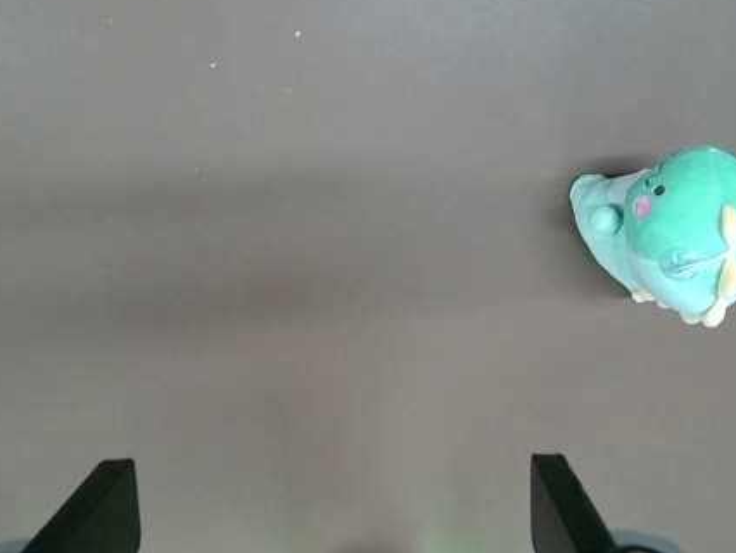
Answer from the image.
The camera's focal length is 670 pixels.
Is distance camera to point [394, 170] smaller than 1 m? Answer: Yep
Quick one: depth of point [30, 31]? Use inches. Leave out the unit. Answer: 23.3
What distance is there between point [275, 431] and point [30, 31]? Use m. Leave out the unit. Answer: 0.451
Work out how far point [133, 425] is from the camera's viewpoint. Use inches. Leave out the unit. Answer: 27.9
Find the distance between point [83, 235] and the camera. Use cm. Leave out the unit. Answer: 64.8
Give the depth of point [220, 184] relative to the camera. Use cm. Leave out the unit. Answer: 63.2
